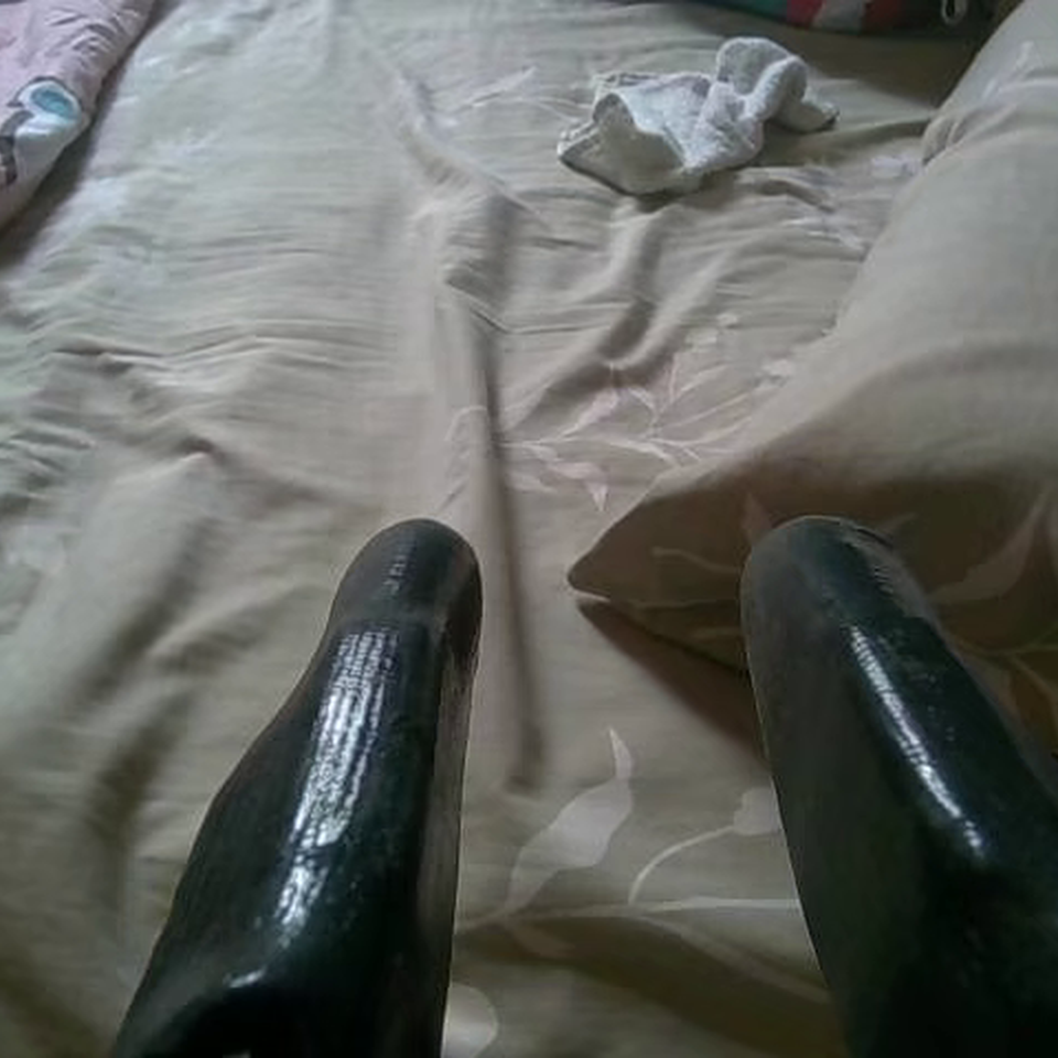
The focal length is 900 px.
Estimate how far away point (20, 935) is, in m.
0.247
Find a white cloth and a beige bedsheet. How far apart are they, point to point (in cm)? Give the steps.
White cloth: pixel (660, 131), depth ≈ 54.6 cm
Beige bedsheet: pixel (316, 303), depth ≈ 47.3 cm
Gap across the image ≈ 22.8 cm
Depth gap = 54.6 − 47.3 = 7.3 cm
Straight-line distance = √(gap across the image² + depth gap²) = √(22.8² + 7.3²) = 23.9 cm
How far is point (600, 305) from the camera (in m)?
0.467
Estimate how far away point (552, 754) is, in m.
0.280
